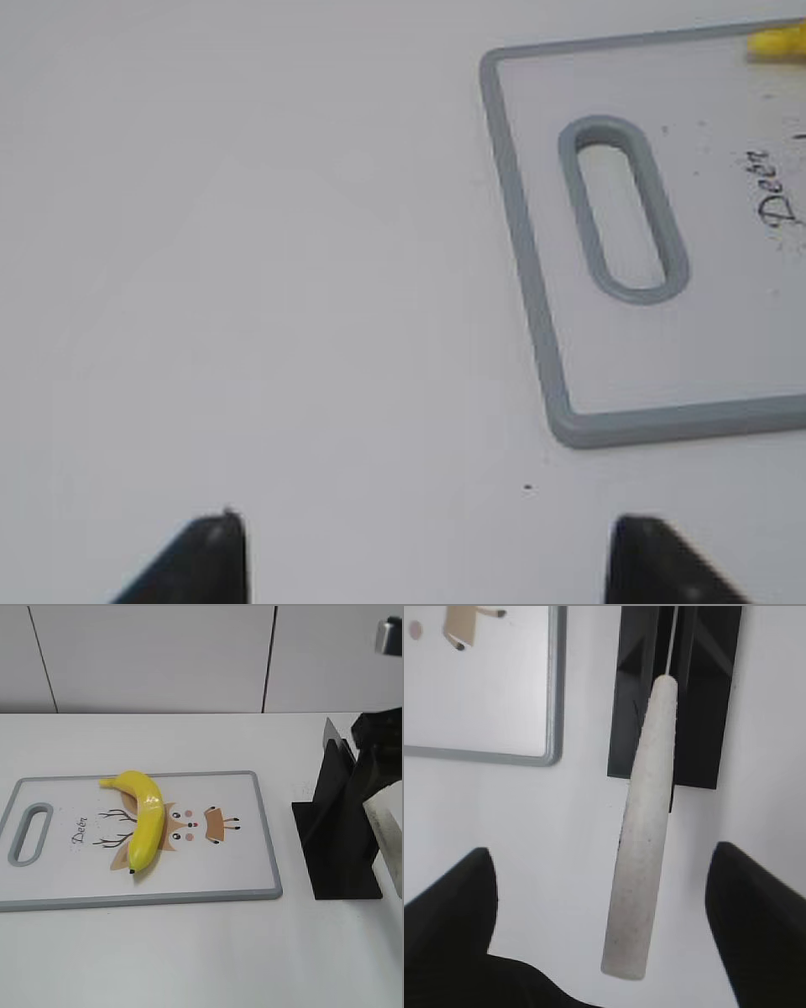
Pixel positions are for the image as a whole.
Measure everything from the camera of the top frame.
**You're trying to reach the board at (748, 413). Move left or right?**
Right

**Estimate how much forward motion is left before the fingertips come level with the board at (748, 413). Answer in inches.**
About 9.7in

